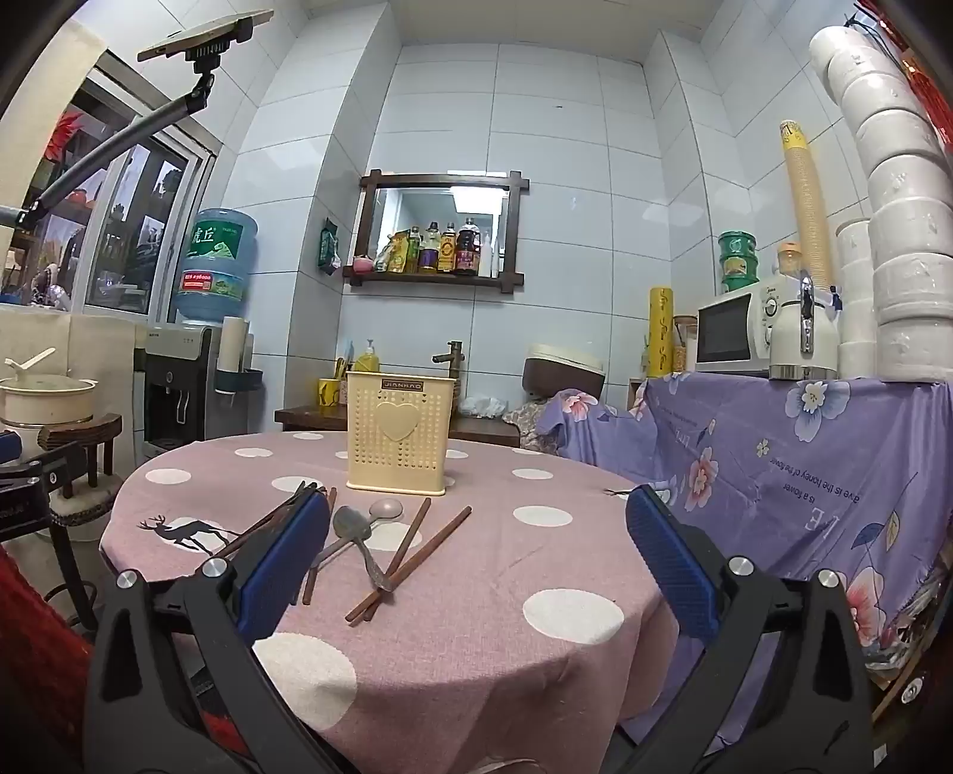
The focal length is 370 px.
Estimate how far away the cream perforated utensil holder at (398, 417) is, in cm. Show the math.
Physical span ~ 13.2 cm
Edge pixels: (348, 430), (447, 437)
Span in the image = sqrt((447 - 348)**2 + (437 - 430)**2) = 99 px
Distance = focal length * physical span / span in the image = 370 * 13.2 / 99 = 49.3 cm
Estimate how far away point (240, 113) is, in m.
1.048
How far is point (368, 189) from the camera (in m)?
1.506
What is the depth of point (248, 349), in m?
1.129
